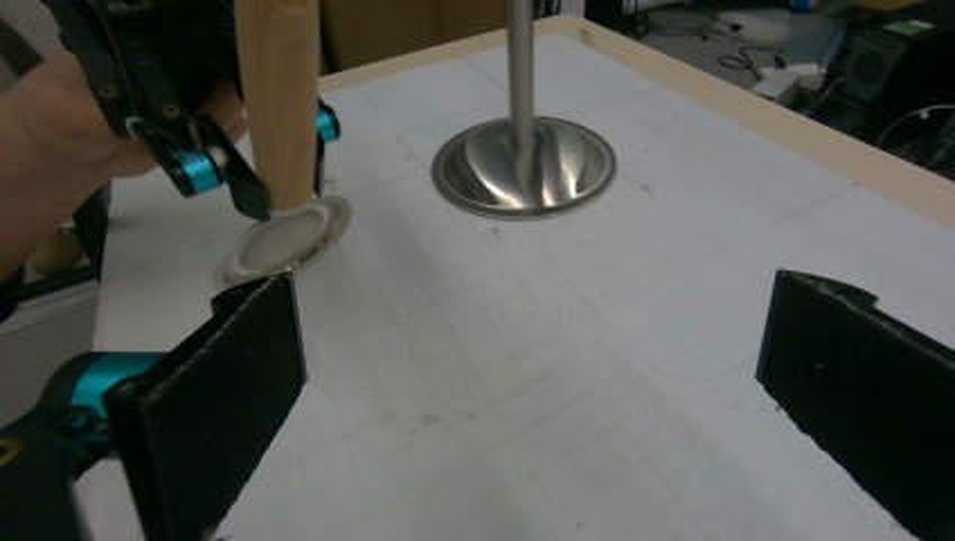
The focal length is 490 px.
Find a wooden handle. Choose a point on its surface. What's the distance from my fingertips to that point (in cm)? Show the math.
Where the fingertips would meet: pixel (515, 298), depth ≈ 11.2 cm
Wooden handle: pixel (275, 23), depth ≈ 14.4 cm
Forward = object depth - fingertip depth = 14.4 - 11.2 = 3.2 cm
Right of the fingertips ≈ -6.8 cm
Down from the fingertips ≈ -7.9 cm
Straight-line distance = √(forward² + right² + down²) = √(3.2² + (-6.8)² + (-7.9)²) = 10.9 cm
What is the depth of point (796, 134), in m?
0.412
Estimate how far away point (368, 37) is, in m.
1.683
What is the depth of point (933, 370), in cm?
6.1
